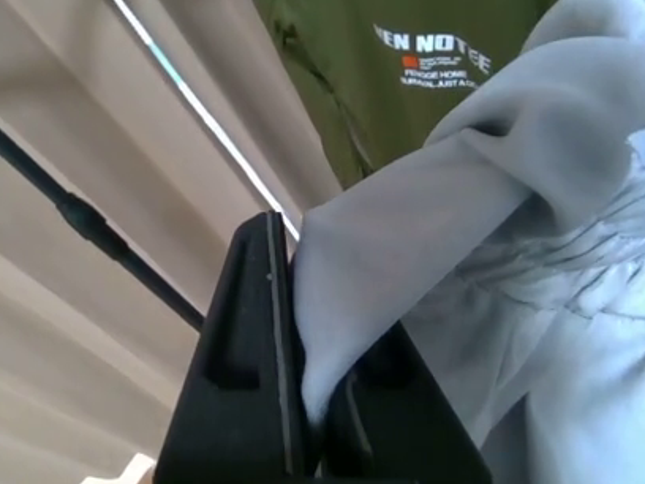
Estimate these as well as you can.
**What is the distance between the camera and the surface at (86, 413)?**
approximately 1.112 m

**From the camera, how far is the surface at (188, 73)?**
approximately 0.676 m

**If you stretched a string from the surface at (90, 174) straight to the surface at (86, 413), how long would it be?**
approximately 0.646 m

**Looking at this photo, what's the depth of the surface at (90, 174)?**
approximately 0.743 m

**Let me know the depth of the surface at (65, 445).**
approximately 1.156 m

**How long would a straight line from the surface at (13, 443) to the surface at (188, 73) be?**
approximately 0.962 m

**depth check: the surface at (394, 108) beyond the surface at (13, 443)? (Y/N)**
N

